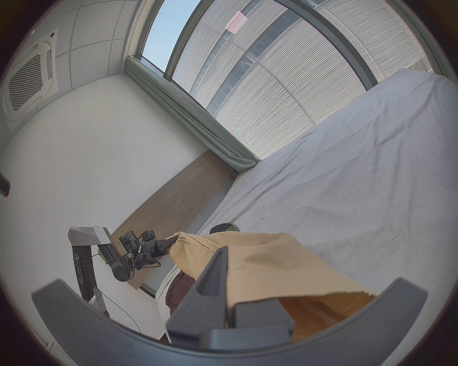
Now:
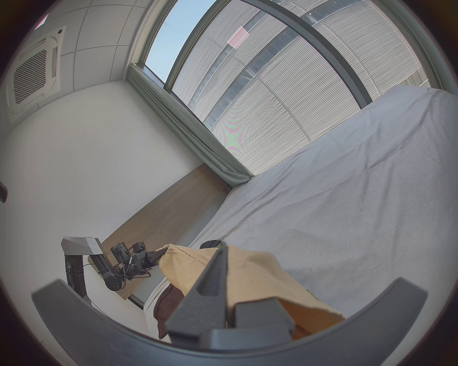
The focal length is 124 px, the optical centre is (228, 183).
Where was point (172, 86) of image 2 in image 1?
[172, 74]
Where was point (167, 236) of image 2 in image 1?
[176, 223]
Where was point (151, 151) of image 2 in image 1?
[155, 140]
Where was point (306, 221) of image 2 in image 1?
[319, 198]
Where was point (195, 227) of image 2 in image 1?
[204, 213]
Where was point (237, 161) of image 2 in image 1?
[242, 145]
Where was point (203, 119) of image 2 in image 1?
[205, 107]
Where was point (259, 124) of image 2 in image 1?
[264, 107]
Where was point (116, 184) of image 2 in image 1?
[123, 175]
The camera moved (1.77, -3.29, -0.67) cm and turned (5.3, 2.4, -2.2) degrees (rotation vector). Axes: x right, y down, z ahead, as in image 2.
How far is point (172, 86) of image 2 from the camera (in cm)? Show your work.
In image 1: (172, 74)
Lens distortion: too large to triangulate
Depth by eye ~ 130.4 cm
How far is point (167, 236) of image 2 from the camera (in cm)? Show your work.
In image 1: (176, 223)
Lens distortion: too large to triangulate
Depth by eye ~ 88.4 cm
